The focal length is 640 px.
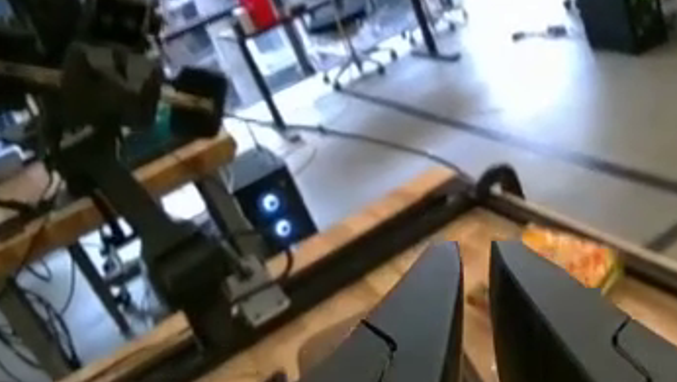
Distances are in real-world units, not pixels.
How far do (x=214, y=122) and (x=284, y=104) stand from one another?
4.633 m

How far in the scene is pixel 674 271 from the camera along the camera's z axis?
55.6 centimetres

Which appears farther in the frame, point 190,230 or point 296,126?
point 296,126

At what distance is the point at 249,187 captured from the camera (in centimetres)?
254.8

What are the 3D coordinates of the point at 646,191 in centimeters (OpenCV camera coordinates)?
(123.3, 0.1, 239.8)

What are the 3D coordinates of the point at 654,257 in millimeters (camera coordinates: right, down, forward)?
(309, 66, 587)

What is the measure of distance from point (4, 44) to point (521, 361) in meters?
0.506

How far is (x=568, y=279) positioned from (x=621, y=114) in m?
3.320

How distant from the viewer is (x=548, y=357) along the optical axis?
7.3cm

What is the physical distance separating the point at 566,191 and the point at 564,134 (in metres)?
0.585

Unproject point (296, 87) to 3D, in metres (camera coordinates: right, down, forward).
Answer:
(-0.319, -0.836, 5.171)

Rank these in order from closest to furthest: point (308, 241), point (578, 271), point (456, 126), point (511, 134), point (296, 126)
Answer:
point (578, 271)
point (308, 241)
point (511, 134)
point (456, 126)
point (296, 126)

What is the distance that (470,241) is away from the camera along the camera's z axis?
2.593 ft

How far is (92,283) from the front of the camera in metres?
2.769

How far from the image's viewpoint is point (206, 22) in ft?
16.002

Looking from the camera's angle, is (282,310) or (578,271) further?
(282,310)

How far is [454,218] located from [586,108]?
107.84 inches

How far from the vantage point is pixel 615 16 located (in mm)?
3561

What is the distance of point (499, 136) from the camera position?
11.281ft

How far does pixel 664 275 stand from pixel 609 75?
3.335m

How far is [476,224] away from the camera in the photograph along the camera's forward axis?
0.823 metres

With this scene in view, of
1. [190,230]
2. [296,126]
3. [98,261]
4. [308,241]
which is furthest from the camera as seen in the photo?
[296,126]

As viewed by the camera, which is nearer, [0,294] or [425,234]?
[425,234]
